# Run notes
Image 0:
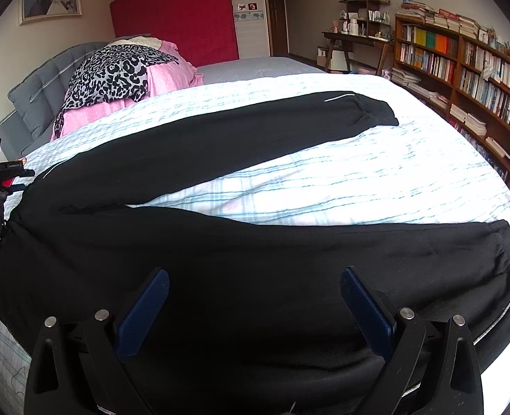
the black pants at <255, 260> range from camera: 15.8 cm
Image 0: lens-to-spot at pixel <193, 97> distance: 44.5 cm
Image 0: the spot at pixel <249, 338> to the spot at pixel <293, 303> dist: 3.8 cm
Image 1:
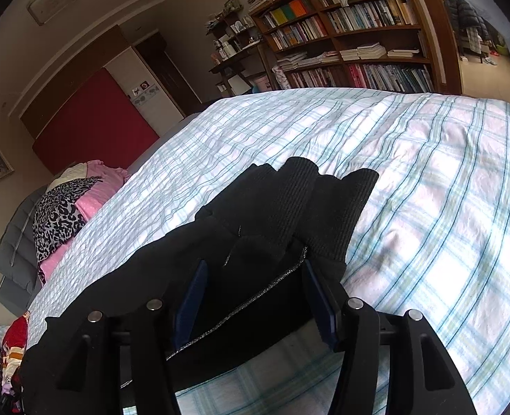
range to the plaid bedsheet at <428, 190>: 9.9 cm
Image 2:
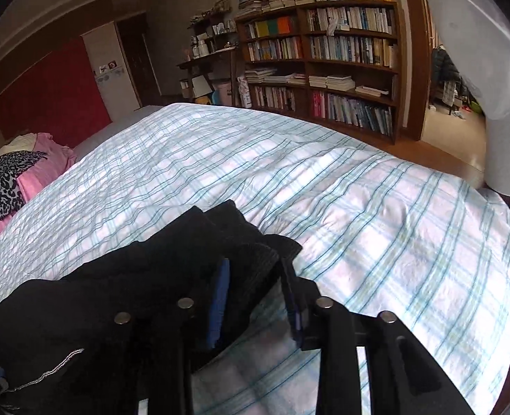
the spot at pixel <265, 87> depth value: 209.0 cm
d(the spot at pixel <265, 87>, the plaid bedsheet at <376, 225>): 237.2 cm
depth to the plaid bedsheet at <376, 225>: 13.9 cm
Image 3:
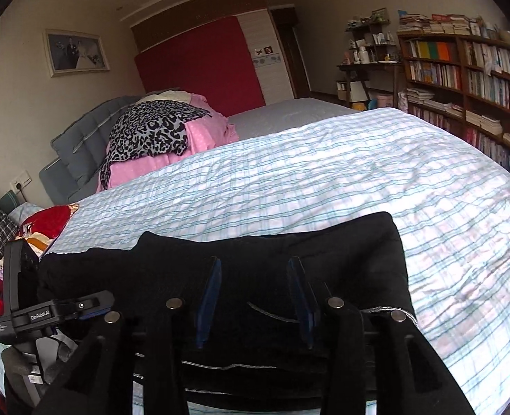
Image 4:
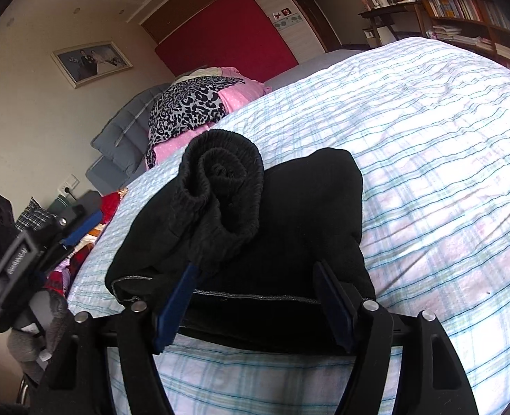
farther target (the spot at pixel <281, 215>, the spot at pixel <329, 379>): The spot at pixel <281, 215>
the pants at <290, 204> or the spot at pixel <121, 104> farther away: The spot at pixel <121, 104>
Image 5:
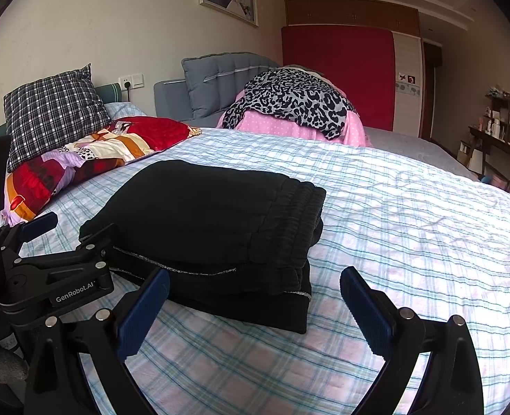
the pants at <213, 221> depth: 19.2 cm
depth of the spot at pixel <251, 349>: 14.5 cm
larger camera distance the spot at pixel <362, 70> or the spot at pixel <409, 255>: The spot at pixel <362, 70>
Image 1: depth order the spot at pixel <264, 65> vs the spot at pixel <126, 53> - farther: The spot at pixel <126, 53>
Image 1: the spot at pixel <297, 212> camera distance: 12.8 cm
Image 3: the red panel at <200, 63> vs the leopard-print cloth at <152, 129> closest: The leopard-print cloth
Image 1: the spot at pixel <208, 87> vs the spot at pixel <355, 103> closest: The spot at pixel <355, 103>
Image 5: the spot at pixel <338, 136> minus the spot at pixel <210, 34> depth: -58.9 cm
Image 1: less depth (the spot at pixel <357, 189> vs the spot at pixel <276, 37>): The spot at pixel <357, 189>
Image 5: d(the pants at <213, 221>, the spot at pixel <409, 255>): 25.3 cm
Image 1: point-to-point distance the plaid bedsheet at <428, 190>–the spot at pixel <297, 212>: 8.8 cm
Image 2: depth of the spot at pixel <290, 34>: 143.7 cm
